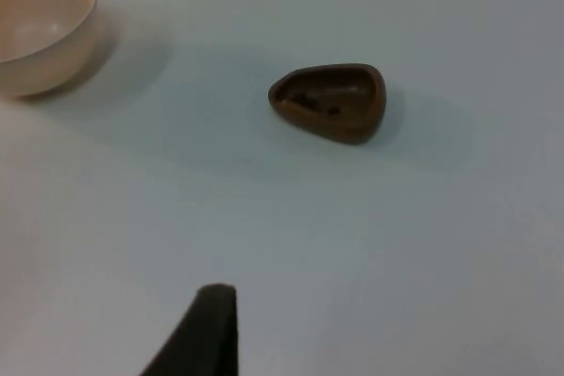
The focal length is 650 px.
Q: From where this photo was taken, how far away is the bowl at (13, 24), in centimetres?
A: In camera coordinates, the bowl at (13, 24) has a depth of 61.3 cm.
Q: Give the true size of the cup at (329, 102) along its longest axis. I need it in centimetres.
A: Physically, the cup at (329, 102) is about 9.1 cm in length.
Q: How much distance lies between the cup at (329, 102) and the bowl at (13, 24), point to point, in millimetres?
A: A straight line from the cup at (329, 102) to the bowl at (13, 24) would be 308 mm long.
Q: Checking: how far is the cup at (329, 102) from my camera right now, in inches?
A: Relative to the camera, the cup at (329, 102) sits at a depth of 21.0 in.
